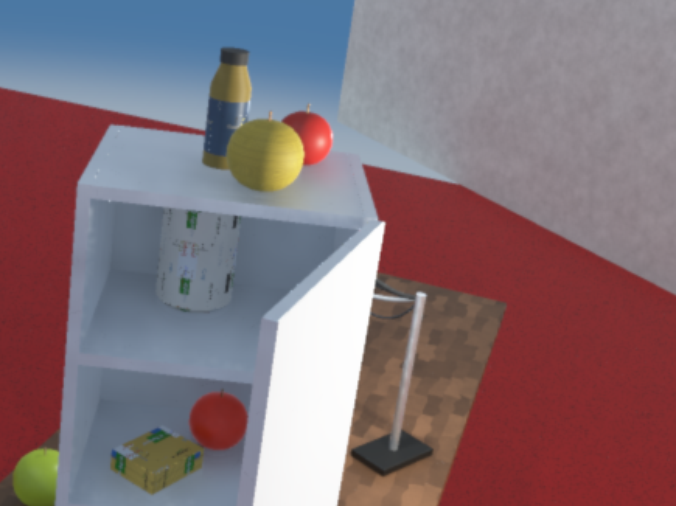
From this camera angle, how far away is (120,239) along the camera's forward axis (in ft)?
4.20

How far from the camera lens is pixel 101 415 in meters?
1.32

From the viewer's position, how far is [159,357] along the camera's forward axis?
109.8 cm

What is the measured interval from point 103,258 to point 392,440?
67.7 cm

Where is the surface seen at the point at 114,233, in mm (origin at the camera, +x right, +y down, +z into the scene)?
(-271, -23, 1277)

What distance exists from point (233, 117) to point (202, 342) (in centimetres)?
24.5

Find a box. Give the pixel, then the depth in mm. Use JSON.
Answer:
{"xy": [156, 460], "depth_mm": 1199}

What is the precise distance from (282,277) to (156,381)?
0.703ft

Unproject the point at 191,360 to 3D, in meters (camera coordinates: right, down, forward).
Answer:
(-0.152, 0.112, 1.103)

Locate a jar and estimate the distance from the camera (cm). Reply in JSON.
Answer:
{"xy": [196, 259], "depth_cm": 118.3}

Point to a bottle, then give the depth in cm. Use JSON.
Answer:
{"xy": [226, 106], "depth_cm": 110.2}

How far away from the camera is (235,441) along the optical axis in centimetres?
127.2

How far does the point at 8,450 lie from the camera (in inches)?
108.67

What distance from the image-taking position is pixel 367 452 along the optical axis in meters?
1.69

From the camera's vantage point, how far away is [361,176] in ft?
3.86

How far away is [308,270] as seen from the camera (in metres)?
1.31
